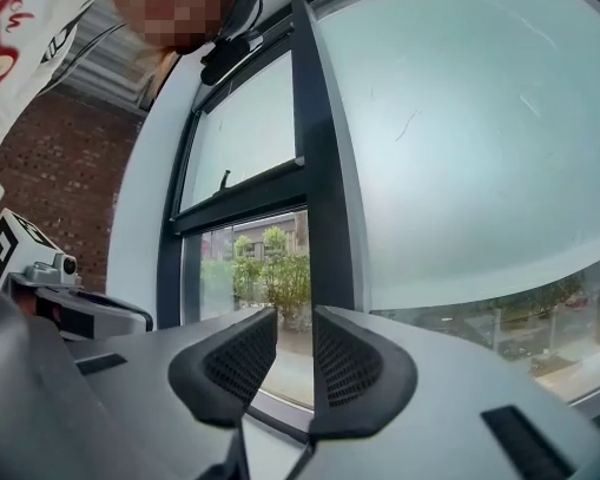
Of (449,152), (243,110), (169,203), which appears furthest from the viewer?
(169,203)

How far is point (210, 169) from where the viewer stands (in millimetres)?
737

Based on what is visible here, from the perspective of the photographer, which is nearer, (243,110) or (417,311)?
(417,311)

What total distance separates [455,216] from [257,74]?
3.412ft

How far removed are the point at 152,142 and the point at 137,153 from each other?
0.126m

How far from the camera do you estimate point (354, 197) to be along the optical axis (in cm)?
33.5

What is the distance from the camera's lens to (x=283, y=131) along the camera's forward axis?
1.625 ft

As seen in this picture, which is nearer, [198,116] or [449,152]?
[449,152]

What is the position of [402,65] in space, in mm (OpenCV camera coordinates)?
(305, -489, 324)

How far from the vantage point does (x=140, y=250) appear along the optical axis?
72.7 cm

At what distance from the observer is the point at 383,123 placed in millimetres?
361

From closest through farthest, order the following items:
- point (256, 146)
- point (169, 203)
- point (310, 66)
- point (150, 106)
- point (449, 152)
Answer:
point (449, 152)
point (310, 66)
point (256, 146)
point (169, 203)
point (150, 106)

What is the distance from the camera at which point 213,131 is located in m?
0.797

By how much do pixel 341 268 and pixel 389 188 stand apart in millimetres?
212

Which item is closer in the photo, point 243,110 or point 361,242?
point 361,242

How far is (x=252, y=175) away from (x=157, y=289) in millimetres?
796

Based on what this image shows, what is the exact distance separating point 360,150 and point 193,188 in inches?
32.66

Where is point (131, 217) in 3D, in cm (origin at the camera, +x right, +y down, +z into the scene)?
(-85.2, -8.7, 68.5)

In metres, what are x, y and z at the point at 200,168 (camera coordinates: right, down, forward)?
(-0.521, -0.367, 0.804)

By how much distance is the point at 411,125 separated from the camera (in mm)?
324

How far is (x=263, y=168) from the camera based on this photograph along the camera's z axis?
0.524 metres

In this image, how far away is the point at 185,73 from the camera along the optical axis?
849 millimetres

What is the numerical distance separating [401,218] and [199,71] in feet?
5.902
